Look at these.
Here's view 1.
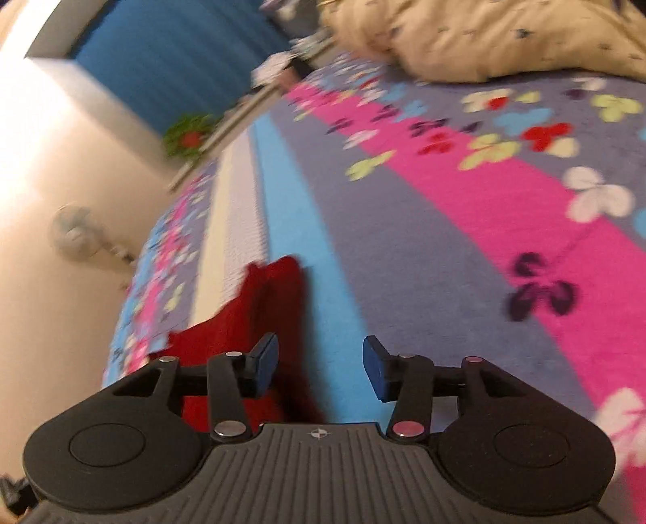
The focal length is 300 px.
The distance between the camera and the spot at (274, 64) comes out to 164.4 cm.
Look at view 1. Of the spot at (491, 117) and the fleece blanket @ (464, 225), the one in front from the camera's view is the fleece blanket @ (464, 225).
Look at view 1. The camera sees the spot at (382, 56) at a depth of 52.7 cm.
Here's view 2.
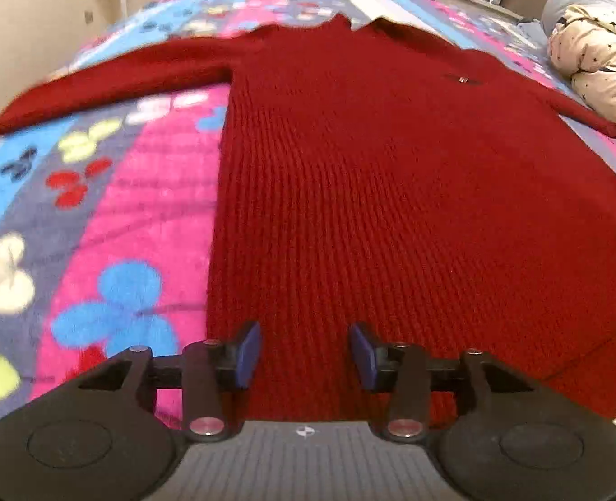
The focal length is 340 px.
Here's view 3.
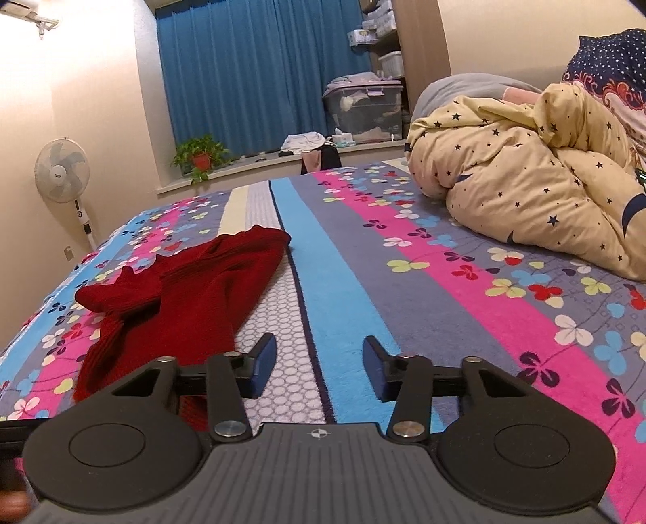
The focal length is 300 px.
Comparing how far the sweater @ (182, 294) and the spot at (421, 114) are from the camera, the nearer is the sweater @ (182, 294).
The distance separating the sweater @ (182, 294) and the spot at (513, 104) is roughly 84.5 cm.
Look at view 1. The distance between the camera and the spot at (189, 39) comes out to 173.6 cm.
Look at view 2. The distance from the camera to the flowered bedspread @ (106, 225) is 19.4 cm.
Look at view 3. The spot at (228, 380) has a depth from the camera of 7.8 cm.
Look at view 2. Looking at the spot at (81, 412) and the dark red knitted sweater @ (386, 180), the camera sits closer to the spot at (81, 412).
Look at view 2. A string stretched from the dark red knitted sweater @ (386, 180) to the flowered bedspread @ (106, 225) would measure 19.6 cm.
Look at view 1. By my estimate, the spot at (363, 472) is 4.5 cm from the camera.
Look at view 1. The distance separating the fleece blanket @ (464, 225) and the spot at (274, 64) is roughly 196.1 cm.
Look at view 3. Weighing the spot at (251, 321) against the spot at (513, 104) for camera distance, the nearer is the spot at (251, 321).
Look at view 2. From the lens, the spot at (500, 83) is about 43.0 cm away.
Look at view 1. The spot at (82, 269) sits 170.3 cm from the camera.
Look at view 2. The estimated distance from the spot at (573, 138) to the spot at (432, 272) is 40.0 cm.
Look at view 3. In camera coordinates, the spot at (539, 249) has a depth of 52.9 cm.
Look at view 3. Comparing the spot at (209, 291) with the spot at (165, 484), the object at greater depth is the spot at (209, 291).
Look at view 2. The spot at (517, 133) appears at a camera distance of 32.5 cm.
